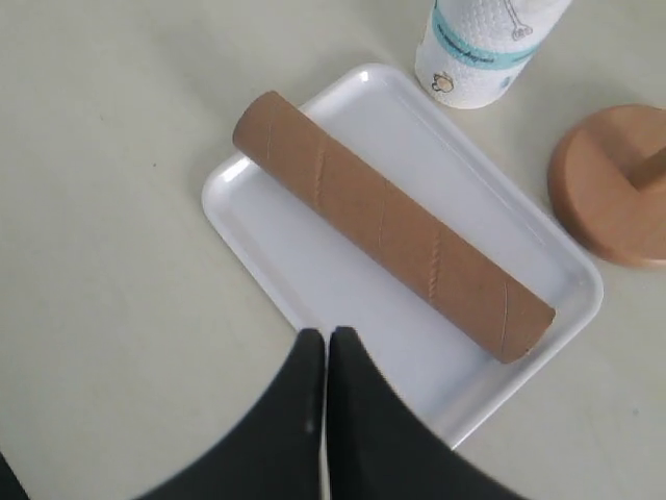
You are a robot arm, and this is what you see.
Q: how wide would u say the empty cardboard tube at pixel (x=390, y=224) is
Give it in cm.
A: approx. 4.8 centimeters
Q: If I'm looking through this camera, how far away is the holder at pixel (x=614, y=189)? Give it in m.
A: approx. 0.382 meters
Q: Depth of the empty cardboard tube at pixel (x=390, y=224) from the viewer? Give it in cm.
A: approx. 34.1 centimeters
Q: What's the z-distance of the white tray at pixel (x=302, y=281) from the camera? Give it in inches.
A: approx. 14.9 inches
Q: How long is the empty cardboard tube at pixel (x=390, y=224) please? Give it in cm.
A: approx. 24.4 centimeters
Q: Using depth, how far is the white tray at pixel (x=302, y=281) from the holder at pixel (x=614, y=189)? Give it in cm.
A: approx. 24.0 centimeters
